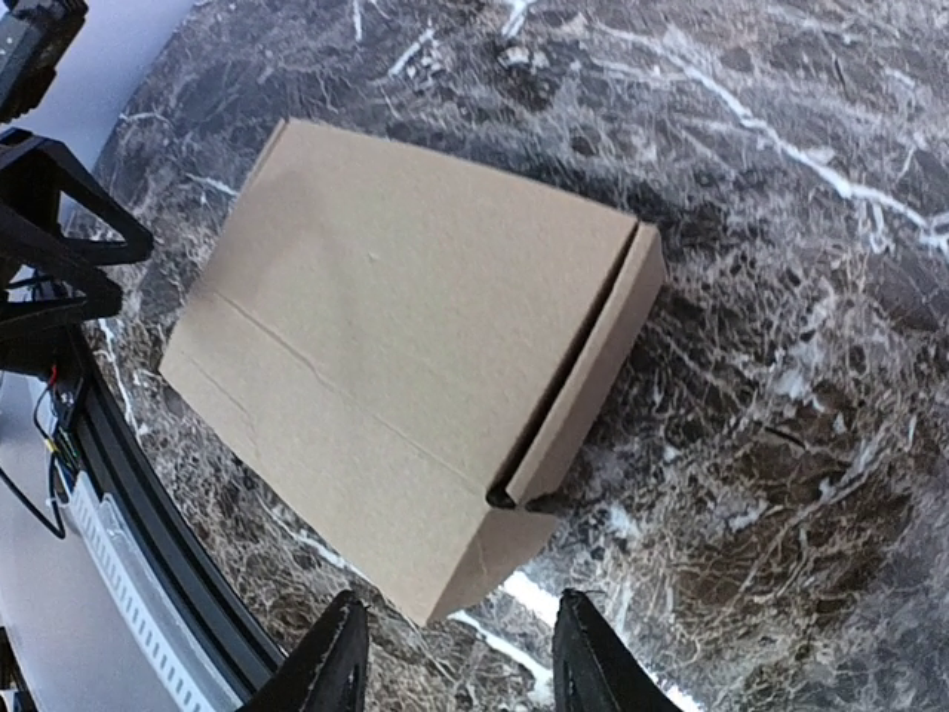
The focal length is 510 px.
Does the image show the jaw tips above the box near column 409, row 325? no
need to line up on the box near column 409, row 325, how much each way 2 centimetres left; 3 centimetres up
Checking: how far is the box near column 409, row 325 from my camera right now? 16 centimetres
